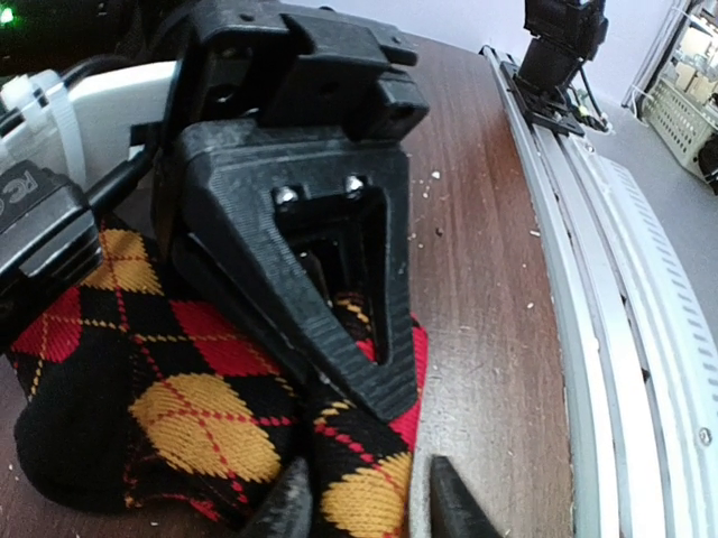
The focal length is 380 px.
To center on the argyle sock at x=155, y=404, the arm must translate left.
